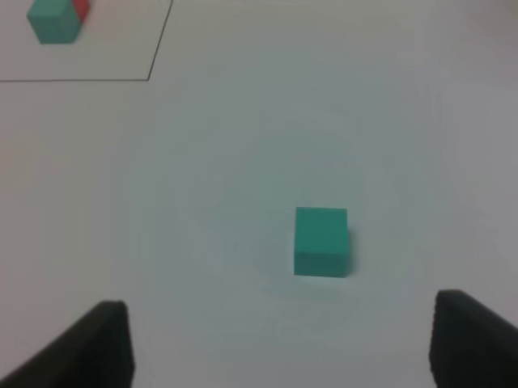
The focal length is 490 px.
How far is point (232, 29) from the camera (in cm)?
58.9
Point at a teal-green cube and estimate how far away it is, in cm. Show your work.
Pixel: (320, 228)
Edge pixels: (321, 208), (321, 276)
Size in the image = 276 - 208 = 68 px
True size ~ 5.3 cm
Distance = focal length * true size / size in the image = 490 * 5.3 / 68 = 38.2 cm
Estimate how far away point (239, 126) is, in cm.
49.4
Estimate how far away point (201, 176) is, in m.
0.46
